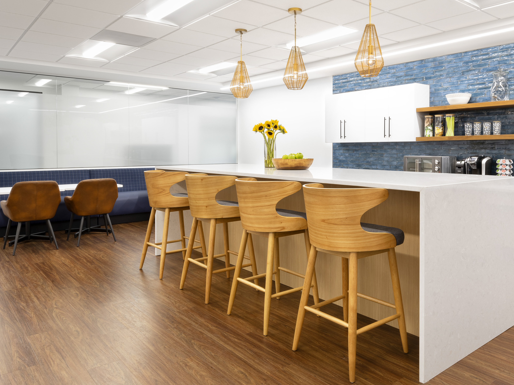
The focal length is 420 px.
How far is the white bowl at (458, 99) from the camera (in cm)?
530.0
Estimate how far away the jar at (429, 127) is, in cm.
551.5
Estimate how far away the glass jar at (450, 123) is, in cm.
536.0
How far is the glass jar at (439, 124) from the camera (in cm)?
547.5
